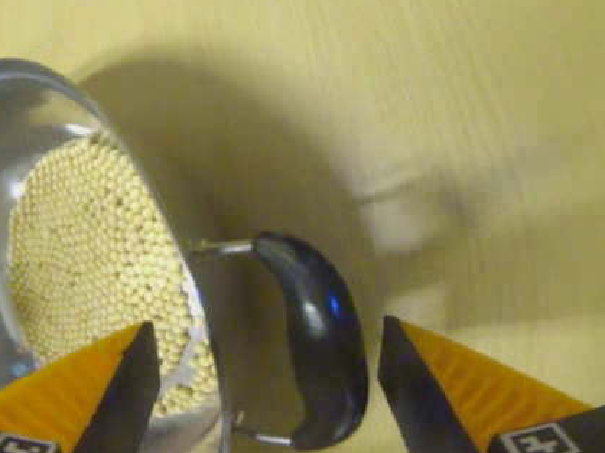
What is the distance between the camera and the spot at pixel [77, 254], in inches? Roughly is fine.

11 in

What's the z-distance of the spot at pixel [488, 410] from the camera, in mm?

98 mm

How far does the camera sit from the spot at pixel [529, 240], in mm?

175 mm

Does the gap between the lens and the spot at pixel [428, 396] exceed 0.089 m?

Yes

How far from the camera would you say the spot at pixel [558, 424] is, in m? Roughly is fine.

0.08 m

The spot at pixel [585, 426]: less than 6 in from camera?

Yes

